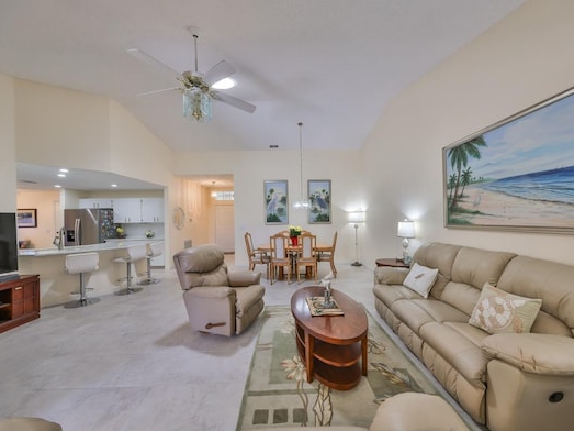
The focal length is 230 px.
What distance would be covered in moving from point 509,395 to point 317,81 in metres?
4.05

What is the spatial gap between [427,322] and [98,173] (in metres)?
5.42

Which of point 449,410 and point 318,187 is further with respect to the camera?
point 318,187

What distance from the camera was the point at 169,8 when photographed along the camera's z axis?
2.37 metres

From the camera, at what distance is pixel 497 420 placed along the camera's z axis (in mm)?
1294

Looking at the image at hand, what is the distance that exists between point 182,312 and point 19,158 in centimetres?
321

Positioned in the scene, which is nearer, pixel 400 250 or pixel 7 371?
pixel 7 371

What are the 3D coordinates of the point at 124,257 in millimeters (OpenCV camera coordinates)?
(-3069, 810, 4556)

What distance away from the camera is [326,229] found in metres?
6.51

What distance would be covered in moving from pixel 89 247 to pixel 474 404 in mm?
5623

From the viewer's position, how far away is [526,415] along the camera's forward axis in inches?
47.6

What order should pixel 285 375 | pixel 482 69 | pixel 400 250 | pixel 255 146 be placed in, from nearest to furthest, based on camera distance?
pixel 285 375
pixel 482 69
pixel 400 250
pixel 255 146

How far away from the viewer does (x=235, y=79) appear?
3654 mm

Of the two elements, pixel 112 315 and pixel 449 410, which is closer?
pixel 449 410

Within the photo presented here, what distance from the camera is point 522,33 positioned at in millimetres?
2038

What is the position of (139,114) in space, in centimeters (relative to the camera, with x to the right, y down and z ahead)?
(-296, -204, 487)

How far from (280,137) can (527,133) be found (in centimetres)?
463

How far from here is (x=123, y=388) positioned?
191cm

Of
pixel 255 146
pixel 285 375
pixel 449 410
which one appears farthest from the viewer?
pixel 255 146

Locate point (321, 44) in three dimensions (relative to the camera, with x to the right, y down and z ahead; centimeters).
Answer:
(43, -208, 284)

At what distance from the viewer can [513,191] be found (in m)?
2.16

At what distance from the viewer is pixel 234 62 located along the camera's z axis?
10.6 ft

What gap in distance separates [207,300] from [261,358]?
2.73ft
